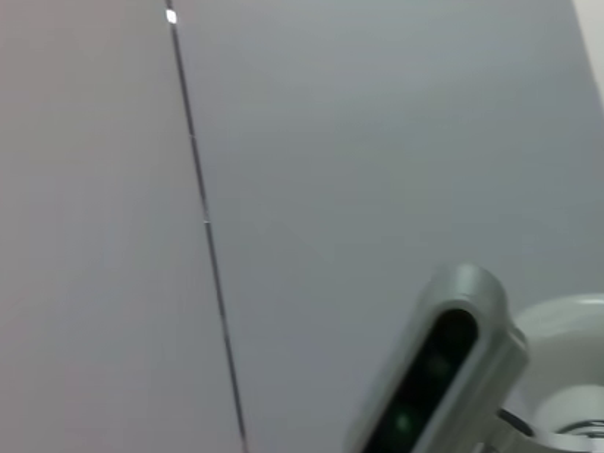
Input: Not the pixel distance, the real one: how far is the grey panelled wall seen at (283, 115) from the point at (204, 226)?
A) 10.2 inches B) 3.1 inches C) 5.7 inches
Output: C
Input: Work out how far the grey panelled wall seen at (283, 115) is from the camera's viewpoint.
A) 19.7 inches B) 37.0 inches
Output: B
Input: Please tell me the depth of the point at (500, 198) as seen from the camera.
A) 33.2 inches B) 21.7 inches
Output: A
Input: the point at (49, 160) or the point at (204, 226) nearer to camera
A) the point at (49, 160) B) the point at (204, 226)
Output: A
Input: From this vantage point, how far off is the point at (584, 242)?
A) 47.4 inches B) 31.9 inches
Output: B
